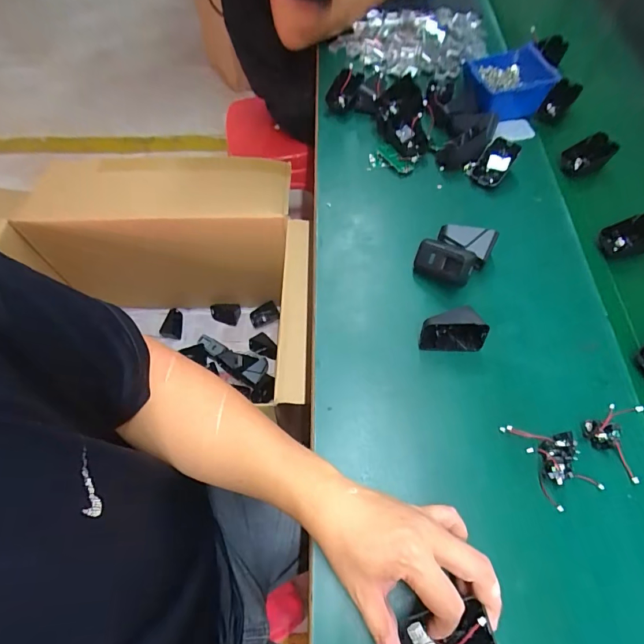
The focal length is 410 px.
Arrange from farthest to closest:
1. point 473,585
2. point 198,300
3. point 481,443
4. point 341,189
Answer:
point 198,300 → point 341,189 → point 481,443 → point 473,585

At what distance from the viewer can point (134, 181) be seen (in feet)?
2.97

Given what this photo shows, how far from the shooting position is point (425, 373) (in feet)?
1.48

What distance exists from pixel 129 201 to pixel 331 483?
33.64 inches

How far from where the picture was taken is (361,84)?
0.66m

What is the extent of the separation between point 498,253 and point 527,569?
36.0cm

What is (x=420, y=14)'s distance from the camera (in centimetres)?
76.3

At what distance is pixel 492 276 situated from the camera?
50.7 cm

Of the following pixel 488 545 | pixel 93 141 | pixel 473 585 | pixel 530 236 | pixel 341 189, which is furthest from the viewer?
pixel 93 141

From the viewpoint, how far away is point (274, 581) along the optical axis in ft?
1.72

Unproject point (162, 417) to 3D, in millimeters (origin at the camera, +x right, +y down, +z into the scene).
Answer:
(-143, 87, 367)

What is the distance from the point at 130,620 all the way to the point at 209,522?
0.17 m

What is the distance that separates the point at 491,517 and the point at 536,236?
1.186 feet

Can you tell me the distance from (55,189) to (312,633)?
1069mm

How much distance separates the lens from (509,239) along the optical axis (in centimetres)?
53.8

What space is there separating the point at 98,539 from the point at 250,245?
1.902 feet

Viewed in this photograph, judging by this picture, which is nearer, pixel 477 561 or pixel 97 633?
pixel 97 633

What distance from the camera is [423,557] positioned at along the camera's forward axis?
0.29m

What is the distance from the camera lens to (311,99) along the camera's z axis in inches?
33.51

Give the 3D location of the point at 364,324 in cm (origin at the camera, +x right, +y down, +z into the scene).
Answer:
(5.1, 0.3, 48.6)

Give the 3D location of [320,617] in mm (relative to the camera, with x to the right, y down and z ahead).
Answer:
(-1, 262, 349)

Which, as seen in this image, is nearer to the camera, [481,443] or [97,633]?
[97,633]

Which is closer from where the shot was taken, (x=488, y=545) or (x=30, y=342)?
(x=30, y=342)
